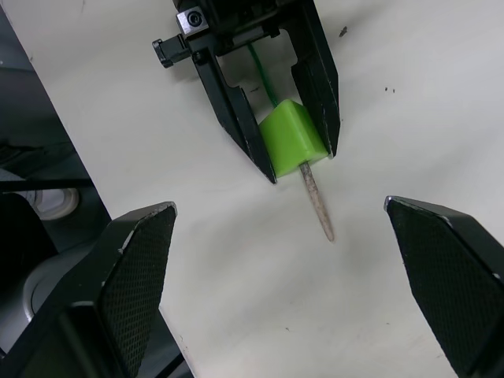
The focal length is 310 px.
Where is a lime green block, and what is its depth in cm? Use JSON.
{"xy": [293, 142], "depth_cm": 14.8}
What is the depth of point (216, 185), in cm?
16.3
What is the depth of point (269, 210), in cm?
16.0
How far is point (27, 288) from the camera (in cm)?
26.1
